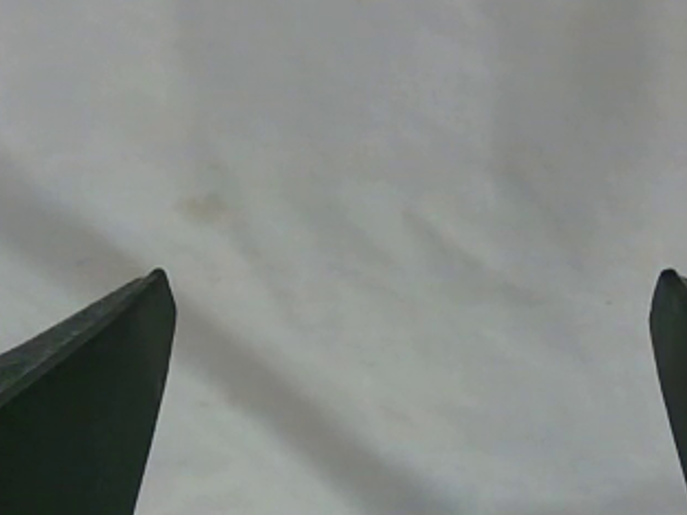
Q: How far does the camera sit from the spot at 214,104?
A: 11.4 inches.
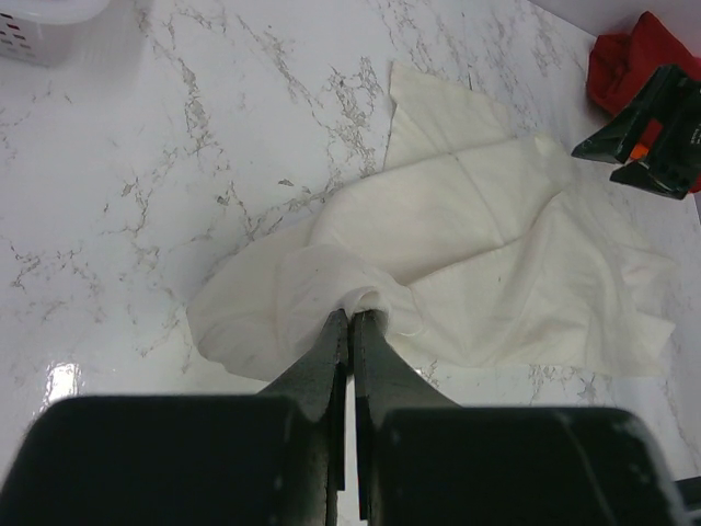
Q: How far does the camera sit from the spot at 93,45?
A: 13.7 inches.
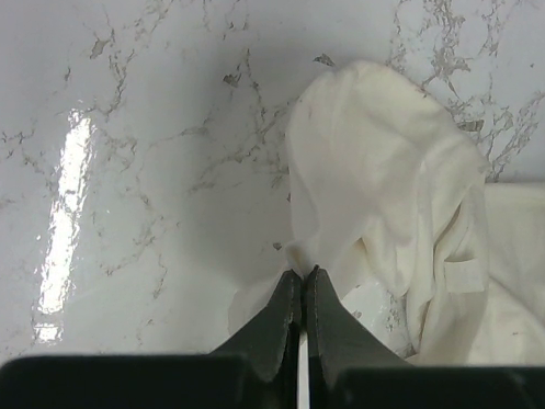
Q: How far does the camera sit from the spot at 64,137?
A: 9.8 inches.
